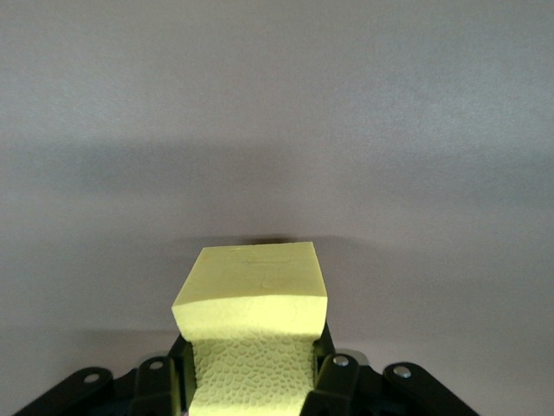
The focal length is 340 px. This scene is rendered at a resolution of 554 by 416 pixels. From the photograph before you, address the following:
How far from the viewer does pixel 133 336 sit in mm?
228

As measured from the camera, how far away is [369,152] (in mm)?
198

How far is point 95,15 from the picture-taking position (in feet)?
0.62

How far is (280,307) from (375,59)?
0.482 feet

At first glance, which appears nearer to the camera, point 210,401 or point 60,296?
point 210,401

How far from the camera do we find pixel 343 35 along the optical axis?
186mm

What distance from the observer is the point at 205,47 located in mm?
190

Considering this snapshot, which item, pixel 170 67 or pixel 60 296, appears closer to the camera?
pixel 170 67

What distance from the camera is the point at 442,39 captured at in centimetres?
18.4

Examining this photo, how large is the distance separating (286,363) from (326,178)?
11.0 centimetres

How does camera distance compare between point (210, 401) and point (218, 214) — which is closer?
point (210, 401)

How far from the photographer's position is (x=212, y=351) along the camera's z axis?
0.13m

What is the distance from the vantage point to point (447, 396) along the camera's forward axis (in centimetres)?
9.5

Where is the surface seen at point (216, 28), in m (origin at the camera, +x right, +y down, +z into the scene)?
(-0.035, -0.102, 0.188)

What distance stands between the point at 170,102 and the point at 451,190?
17.5 cm

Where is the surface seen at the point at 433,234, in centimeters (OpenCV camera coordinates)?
(9.6, 1.6, 20.7)

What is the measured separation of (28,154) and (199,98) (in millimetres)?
115

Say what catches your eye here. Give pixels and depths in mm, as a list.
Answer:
- yellow block (256, 308): 125 mm
